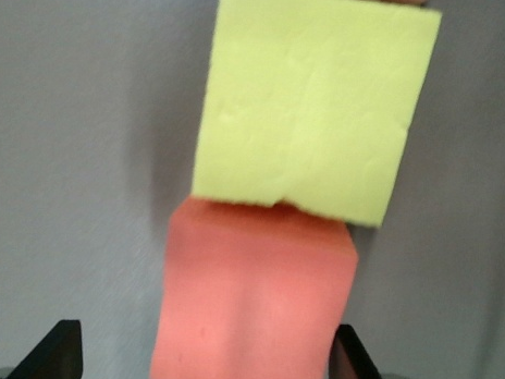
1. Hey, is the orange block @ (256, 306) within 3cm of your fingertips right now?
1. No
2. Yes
1.
